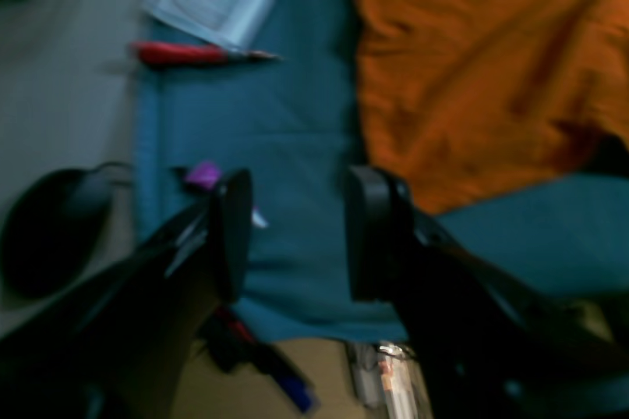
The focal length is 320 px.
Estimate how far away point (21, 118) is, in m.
0.29
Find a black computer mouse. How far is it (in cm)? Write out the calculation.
Location: (55, 227)
Endpoints: (21, 295), (80, 168)
Size in the image = √((80 − 21)² + (295 − 168)²) = 140 px
Real size ≈ 11.2 cm
Depth = focal length × real size ÷ size in the image = 320 × 11.2 ÷ 140 = 25.6 cm
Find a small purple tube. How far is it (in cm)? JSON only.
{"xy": [203, 175], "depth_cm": 27.9}
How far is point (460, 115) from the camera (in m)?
0.31
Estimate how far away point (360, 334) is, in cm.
26.8
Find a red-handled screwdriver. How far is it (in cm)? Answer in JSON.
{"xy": [191, 53], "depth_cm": 30.0}
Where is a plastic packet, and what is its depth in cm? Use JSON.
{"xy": [215, 18], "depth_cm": 31.6}
